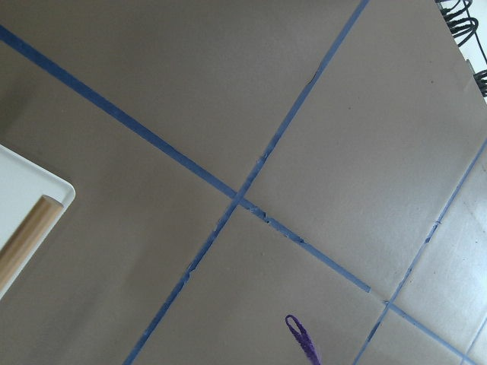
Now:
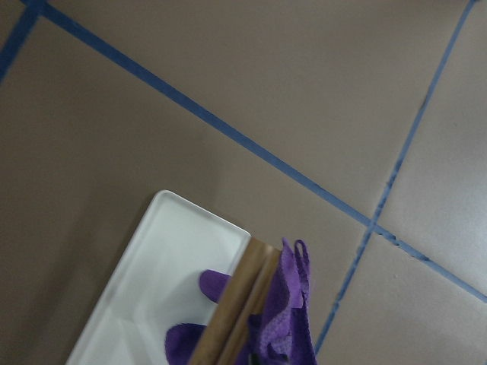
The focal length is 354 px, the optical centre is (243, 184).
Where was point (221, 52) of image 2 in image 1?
out of view
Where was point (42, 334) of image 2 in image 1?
out of view
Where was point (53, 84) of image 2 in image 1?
out of view
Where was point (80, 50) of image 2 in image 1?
out of view
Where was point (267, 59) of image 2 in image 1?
out of view
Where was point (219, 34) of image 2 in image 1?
out of view
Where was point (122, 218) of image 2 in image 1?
out of view
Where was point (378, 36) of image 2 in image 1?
out of view
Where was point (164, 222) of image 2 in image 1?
out of view
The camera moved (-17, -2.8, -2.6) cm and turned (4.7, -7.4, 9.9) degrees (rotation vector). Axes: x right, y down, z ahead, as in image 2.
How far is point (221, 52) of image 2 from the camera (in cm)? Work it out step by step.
Match in image 1: out of view, so can't triangulate
Estimated depth ≈ 31.5 cm
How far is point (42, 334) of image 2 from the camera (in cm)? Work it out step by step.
Match in image 1: out of view, so can't triangulate
Estimated depth ≈ 27.2 cm
